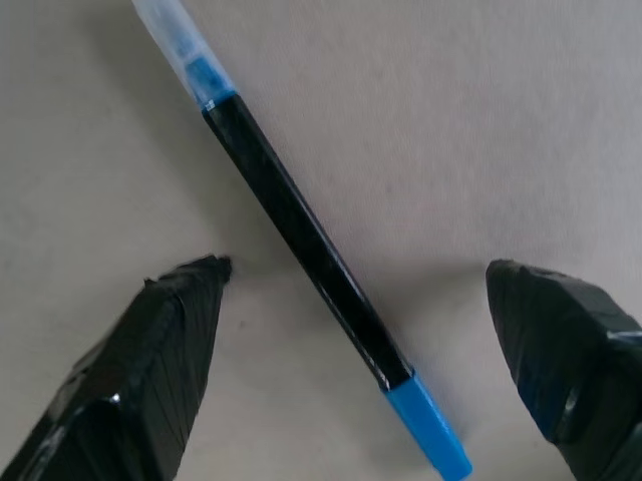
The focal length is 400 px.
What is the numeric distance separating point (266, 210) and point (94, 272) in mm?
49

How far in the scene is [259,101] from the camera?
0.295 ft

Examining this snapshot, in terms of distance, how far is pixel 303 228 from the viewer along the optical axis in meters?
0.09

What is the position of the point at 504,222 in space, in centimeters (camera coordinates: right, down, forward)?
(4.9, -0.5, 10.3)

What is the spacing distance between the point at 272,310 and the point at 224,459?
5.1 centimetres

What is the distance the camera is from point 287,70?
0.291ft

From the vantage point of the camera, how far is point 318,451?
0.12m

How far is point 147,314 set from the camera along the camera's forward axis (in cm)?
6.8

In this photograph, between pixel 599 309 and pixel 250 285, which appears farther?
pixel 250 285

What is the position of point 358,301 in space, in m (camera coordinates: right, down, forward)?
(0.011, 0.015, 0.099)

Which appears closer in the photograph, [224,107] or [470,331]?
[224,107]

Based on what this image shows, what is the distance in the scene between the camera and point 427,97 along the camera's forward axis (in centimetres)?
9.5

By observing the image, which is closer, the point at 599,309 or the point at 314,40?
the point at 599,309

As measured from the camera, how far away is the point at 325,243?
96 millimetres

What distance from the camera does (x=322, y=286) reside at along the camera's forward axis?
0.10m

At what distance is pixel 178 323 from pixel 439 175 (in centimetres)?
7.0

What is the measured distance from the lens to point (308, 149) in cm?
9.3

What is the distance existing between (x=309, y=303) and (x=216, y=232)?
0.03 m

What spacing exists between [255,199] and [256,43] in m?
0.04

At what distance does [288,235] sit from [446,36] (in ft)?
0.20

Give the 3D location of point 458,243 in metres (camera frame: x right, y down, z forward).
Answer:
(0.037, 0.000, 0.103)
